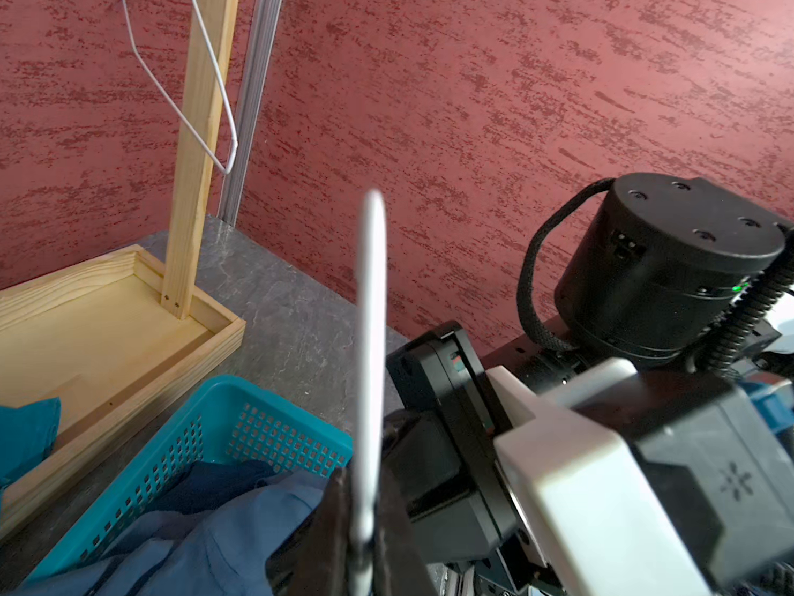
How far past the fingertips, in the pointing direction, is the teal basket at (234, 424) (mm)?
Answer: 255 millimetres.
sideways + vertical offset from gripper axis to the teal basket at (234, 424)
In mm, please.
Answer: Left: 154 millimetres, then down: 256 millimetres.
